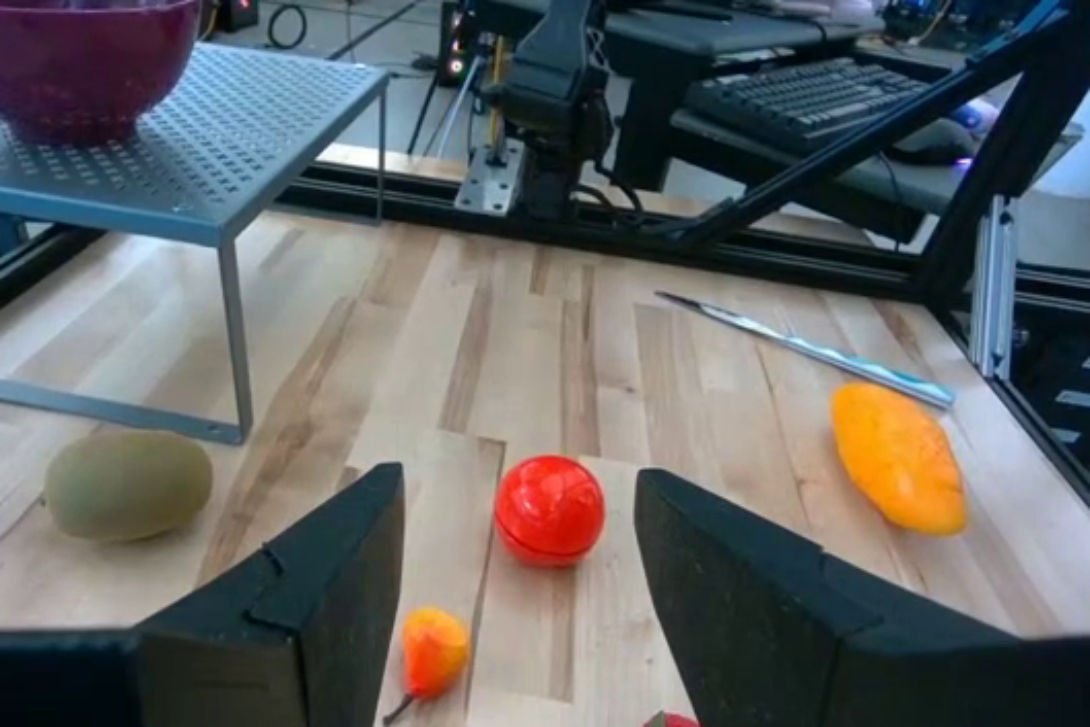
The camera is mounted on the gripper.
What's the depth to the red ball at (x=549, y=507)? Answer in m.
0.314 m
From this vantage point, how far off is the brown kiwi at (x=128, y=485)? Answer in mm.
295 mm
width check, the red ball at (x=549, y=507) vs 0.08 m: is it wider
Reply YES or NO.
NO
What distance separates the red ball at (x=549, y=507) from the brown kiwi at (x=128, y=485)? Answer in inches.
7.5 in
